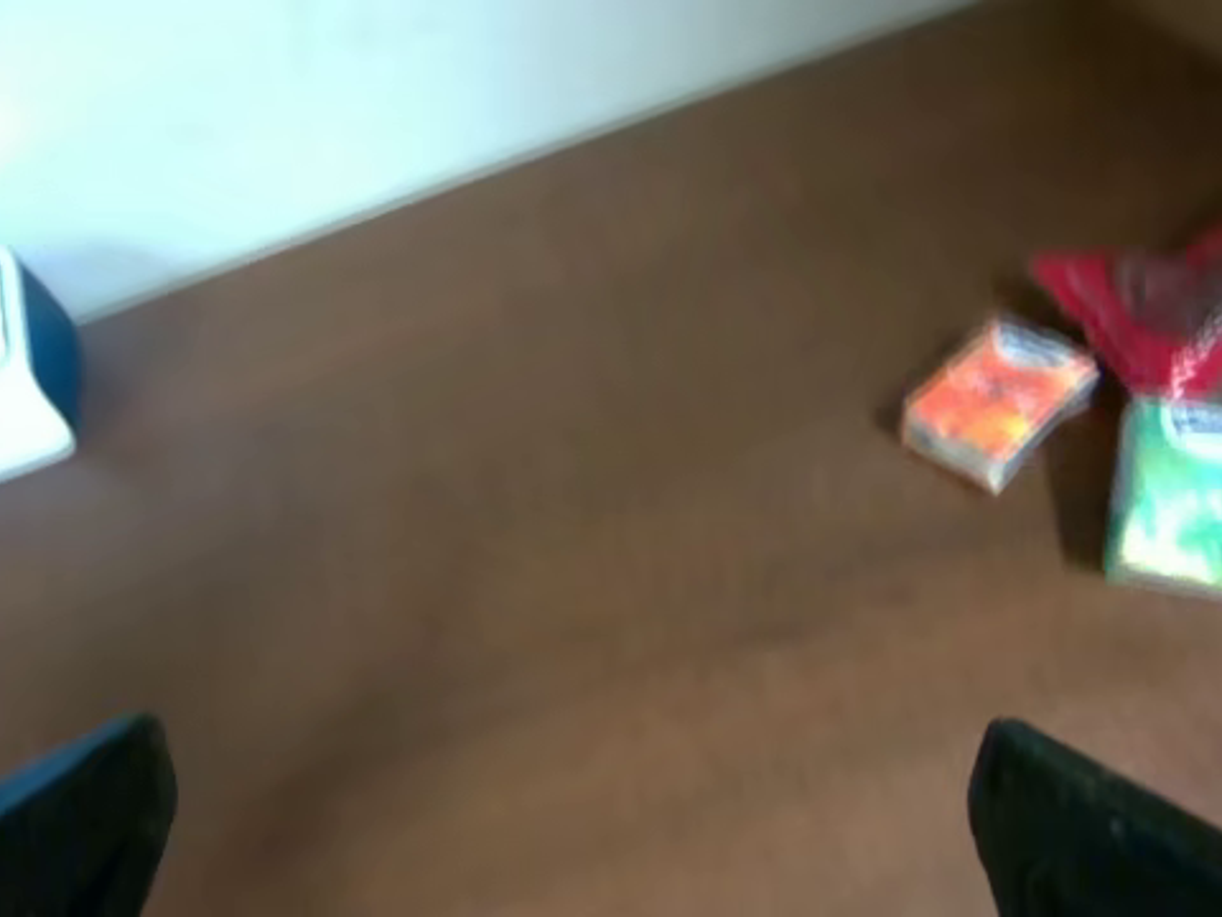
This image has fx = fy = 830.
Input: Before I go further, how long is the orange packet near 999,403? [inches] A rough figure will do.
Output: 3 in
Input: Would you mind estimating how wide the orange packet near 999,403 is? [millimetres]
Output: 59 mm
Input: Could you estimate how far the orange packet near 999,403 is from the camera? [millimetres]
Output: 381 mm
